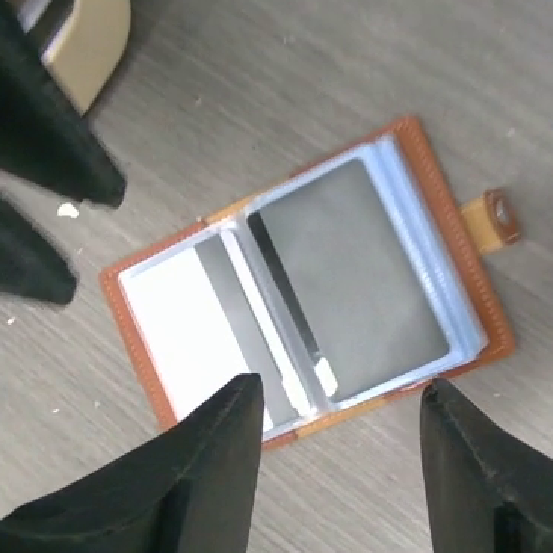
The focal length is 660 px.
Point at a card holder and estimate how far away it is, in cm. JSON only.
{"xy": [319, 289], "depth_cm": 26.8}
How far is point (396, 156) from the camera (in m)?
0.26
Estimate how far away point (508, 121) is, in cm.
25.7
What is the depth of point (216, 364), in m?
0.28
